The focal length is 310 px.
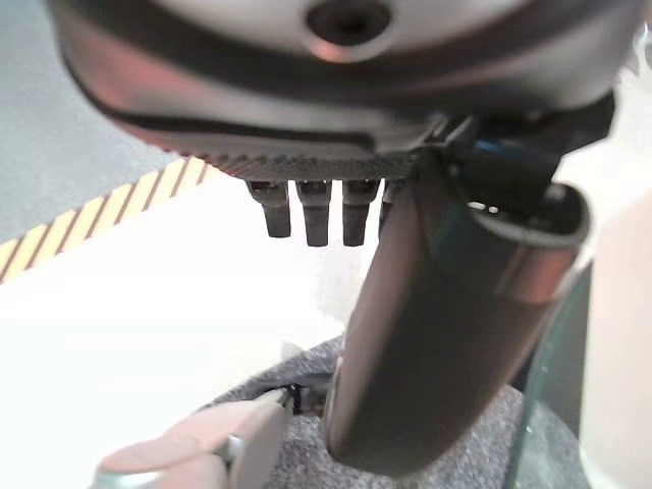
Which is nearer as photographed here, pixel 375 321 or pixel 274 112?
pixel 274 112

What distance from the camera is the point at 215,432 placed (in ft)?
0.712

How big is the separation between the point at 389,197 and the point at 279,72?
0.285 feet

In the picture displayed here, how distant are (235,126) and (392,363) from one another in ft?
0.210

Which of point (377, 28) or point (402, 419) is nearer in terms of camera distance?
point (377, 28)

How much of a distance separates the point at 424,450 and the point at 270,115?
9.7 centimetres

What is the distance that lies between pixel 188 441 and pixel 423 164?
0.231m

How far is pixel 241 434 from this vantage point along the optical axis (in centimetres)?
21.6

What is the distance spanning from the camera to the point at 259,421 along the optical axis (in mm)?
246

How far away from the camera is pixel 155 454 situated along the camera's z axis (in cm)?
18.5

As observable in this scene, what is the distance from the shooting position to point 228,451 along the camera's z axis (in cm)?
19.7

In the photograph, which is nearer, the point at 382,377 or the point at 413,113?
the point at 413,113

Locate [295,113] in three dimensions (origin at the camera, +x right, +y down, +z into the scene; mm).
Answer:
(-8, -25, 55)

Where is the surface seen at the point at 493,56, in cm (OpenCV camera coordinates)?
(2.2, -3.0, 4.6)

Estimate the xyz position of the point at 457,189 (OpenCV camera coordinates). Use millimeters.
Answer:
(22, -13, 59)

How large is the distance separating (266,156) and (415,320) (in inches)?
2.02

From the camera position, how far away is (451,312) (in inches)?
2.53

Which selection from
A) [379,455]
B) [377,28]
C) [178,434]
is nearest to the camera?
[377,28]

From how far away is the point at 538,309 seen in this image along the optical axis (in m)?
0.063

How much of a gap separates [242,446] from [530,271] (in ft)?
0.710

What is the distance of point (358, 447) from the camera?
10.0 cm

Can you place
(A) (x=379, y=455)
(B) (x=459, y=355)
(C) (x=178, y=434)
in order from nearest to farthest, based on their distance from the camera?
(B) (x=459, y=355) < (A) (x=379, y=455) < (C) (x=178, y=434)

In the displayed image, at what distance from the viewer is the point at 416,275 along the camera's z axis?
0.066 meters
